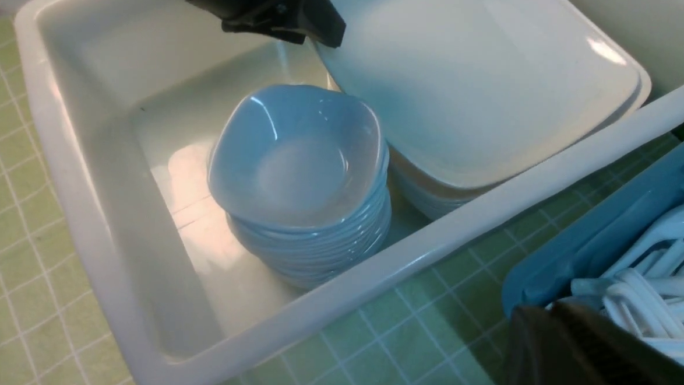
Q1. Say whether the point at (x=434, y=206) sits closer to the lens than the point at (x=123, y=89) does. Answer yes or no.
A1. yes

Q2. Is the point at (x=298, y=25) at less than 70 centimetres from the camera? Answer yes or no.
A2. yes

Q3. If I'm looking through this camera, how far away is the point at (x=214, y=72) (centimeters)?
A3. 60.0 centimetres

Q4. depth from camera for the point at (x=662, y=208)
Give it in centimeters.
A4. 42.4 centimetres

